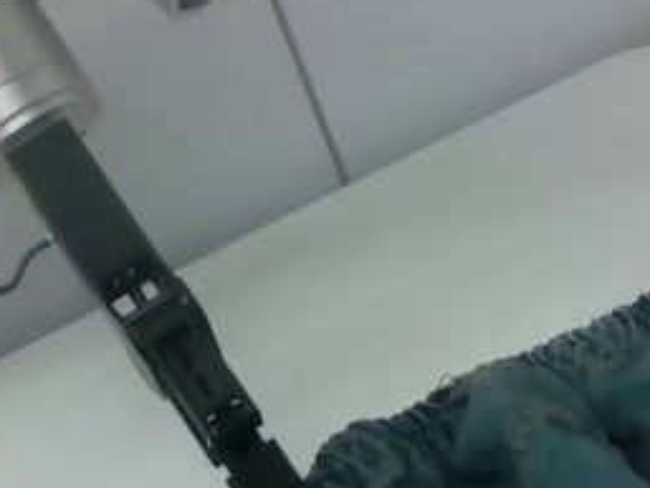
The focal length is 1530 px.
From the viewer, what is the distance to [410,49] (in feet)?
2.976

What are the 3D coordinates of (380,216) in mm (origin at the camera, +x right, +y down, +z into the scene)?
(30, -15, 845)

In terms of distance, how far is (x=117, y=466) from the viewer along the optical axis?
0.676 m

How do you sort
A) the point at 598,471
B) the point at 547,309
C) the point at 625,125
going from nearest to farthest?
the point at 598,471, the point at 547,309, the point at 625,125

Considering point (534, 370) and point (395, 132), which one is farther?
point (395, 132)

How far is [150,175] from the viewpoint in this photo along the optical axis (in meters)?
0.870

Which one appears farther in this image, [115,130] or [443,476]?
[115,130]

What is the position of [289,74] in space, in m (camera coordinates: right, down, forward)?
(-0.020, -0.096, 0.881)

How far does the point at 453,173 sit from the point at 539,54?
0.120 m

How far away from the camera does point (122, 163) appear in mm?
862

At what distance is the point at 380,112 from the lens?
912 millimetres

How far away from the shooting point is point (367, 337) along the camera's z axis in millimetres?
705

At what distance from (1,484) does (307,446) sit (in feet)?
0.556

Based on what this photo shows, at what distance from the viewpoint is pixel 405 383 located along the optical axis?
0.645 meters

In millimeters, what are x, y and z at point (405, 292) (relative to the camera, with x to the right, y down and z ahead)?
(39, 23, 735)

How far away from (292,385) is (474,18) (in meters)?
0.318

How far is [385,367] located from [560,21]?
0.349 metres

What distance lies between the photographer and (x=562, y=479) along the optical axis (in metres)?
0.482

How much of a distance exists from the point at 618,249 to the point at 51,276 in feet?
1.117

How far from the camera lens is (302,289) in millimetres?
789

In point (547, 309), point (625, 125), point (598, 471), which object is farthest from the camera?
point (625, 125)

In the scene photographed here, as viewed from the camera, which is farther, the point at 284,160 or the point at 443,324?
the point at 284,160

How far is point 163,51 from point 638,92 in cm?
26.3
